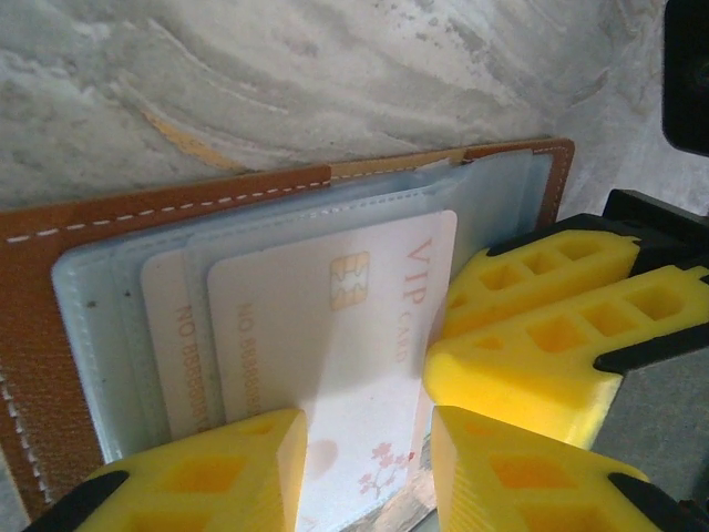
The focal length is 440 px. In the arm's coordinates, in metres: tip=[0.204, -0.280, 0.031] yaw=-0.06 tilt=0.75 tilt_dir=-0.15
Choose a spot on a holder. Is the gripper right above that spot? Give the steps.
Holder: pixel (166, 211)
Spot straight below the gripper: (339, 407)
Error right in the picture ~ -0.024 m
Error up in the picture ~ 0.052 m
Picture right, in the arm's axes = (cos(yaw), sin(yaw)) = (cos(-0.06), sin(-0.06)) = (0.998, -0.060)
Picture up, in the arm's axes = (-sin(yaw), cos(yaw)) = (0.060, 0.998)
Move = error right * picture right + error up * picture up = -0.024 * (0.998, -0.060) + 0.052 * (0.060, 0.998) = (-0.021, 0.053) m
Target = tip + move = (0.204, -0.280) + (-0.021, 0.053) = (0.183, -0.227) m
Distance to move = sqrt((-0.021)**2 + 0.053**2) = 0.057 m
Lined up (within 0.02 m)? 0.057 >= 0.02, so no
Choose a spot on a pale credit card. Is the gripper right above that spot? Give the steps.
Pale credit card: pixel (332, 333)
Spot straight below the gripper: (339, 407)
Error right in the picture ~ 0.000 m
Error up in the picture ~ 0.021 m
Picture right, in the arm's axes = (cos(yaw), sin(yaw)) = (cos(-0.06), sin(-0.06)) = (0.998, -0.060)
Picture up, in the arm's axes = (-sin(yaw), cos(yaw)) = (0.060, 0.998)
Move = error right * picture right + error up * picture up = 0.000 * (0.998, -0.060) + 0.021 * (0.060, 0.998) = (0.001, 0.021) m
Target = tip + move = (0.204, -0.280) + (0.001, 0.021) = (0.205, -0.259) m
Distance to move = sqrt(0.001**2 + 0.021**2) = 0.021 m
Lined up (within 0.02 m)? 0.021 >= 0.02, so no
